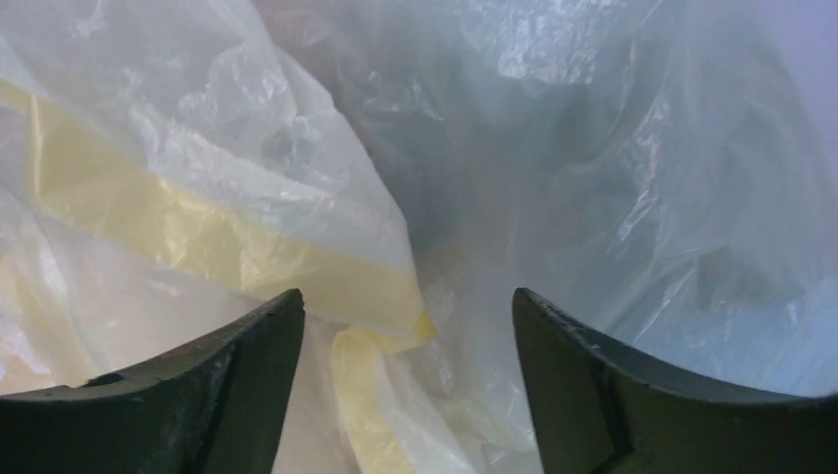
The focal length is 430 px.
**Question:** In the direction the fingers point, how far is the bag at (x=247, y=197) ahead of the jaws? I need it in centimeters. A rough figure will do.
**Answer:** Around 2 cm to go.

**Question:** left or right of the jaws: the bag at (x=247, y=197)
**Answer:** left

